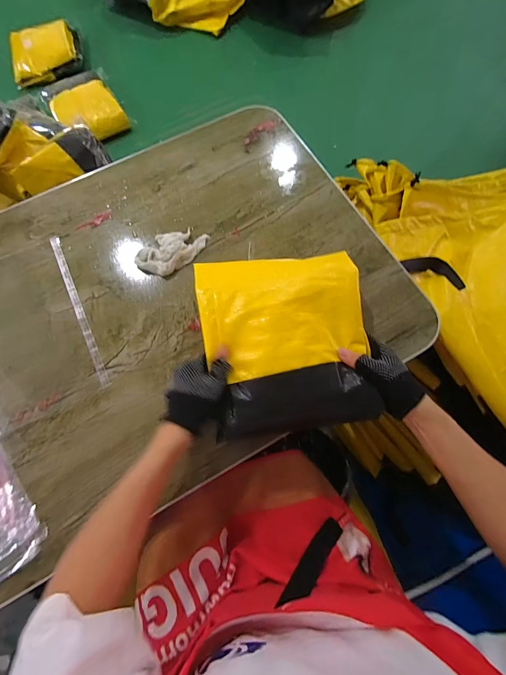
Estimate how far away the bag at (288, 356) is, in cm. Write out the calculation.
Edges: (274, 259), (298, 430)
Physical size ≈ 23.8 cm
Apparent size = sqrt((298 - 274)^2 + (430 - 259)^2) = 173 px
Focal length ≈ 320 px
Distance = focal length * physical size / apparent size = 320 * 23.8 / 173 = 44.0 cm
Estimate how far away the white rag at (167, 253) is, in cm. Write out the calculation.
Edges: (143, 272), (206, 234)
Physical size ≈ 12.6 cm
Apparent size = sqrt((206 - 143)^2 + (272 - 234)^2) = 74 px
Distance = focal length * physical size / apparent size = 320 * 12.6 / 74 = 54.5 cm
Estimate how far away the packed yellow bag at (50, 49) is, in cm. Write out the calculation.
Edges: (11, 62), (80, 44)
Physical size ≈ 28.3 cm
Apparent size = sqrt((80 - 11)^2 + (62 - 44)^2) = 71 px
Distance = focal length * physical size / apparent size = 320 * 28.3 / 71 = 127.5 cm
